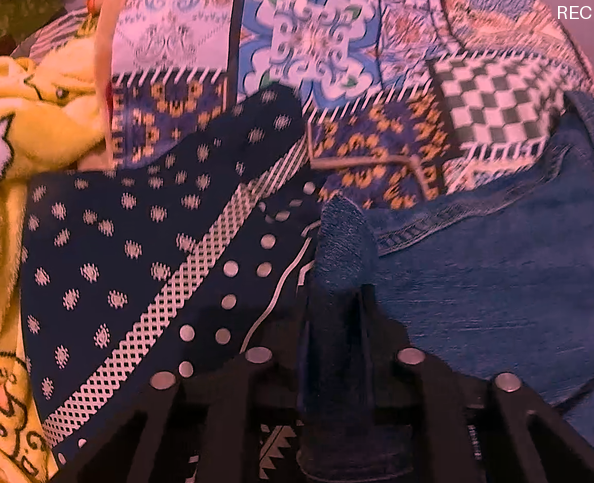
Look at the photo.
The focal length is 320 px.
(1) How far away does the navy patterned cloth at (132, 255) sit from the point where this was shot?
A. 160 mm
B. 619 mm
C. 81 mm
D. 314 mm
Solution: A. 160 mm
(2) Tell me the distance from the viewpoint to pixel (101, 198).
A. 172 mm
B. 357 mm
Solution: A. 172 mm
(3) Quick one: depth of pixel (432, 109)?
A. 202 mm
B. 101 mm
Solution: A. 202 mm
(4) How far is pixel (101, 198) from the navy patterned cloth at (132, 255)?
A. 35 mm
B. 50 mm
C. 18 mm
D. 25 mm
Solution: B. 50 mm
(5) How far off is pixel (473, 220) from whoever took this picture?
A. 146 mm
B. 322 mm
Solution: A. 146 mm
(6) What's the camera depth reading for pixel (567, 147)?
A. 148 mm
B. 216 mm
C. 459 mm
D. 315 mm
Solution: A. 148 mm
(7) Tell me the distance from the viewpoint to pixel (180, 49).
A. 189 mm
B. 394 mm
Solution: A. 189 mm
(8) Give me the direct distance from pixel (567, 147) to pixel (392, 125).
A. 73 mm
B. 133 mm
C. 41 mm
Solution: B. 133 mm
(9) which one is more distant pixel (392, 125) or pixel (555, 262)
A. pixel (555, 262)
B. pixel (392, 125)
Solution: B. pixel (392, 125)
